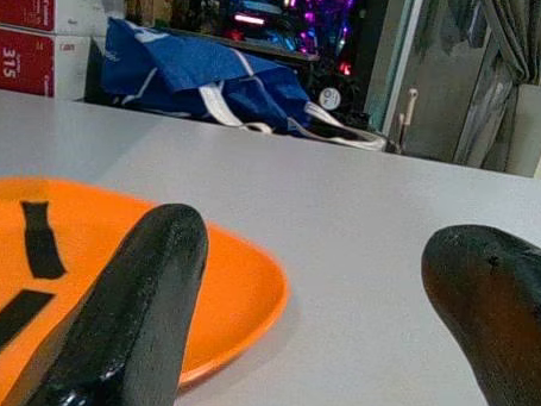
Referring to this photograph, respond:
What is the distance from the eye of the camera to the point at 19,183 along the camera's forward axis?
32.6 centimetres

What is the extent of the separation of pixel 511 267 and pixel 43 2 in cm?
76.4

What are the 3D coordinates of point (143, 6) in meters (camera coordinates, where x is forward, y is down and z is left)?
(1.056, -0.424, 0.275)

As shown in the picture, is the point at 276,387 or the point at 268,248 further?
the point at 268,248

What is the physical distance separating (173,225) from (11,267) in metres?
0.21

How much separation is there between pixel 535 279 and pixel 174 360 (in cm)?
6.0

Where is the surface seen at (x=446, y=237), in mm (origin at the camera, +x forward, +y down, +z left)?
(95, 7, -35)

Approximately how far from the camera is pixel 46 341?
0.06m

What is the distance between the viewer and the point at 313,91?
3.307ft

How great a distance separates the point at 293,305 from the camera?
266 millimetres

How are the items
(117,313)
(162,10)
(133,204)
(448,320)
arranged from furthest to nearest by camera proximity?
1. (162,10)
2. (133,204)
3. (448,320)
4. (117,313)

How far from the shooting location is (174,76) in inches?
31.19

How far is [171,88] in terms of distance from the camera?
2.599 ft

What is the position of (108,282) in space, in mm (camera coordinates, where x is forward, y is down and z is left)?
(71, 12, 24)

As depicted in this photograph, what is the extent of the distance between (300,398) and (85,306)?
0.15 m

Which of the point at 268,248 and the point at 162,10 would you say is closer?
the point at 268,248

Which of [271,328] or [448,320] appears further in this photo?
[271,328]

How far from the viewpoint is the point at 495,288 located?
7.7cm

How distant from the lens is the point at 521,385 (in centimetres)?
7.2

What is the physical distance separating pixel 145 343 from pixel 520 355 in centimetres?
5.6

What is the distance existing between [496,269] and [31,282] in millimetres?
239

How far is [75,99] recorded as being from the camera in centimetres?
79.4

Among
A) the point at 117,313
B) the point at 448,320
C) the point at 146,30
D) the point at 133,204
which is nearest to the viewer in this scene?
the point at 117,313
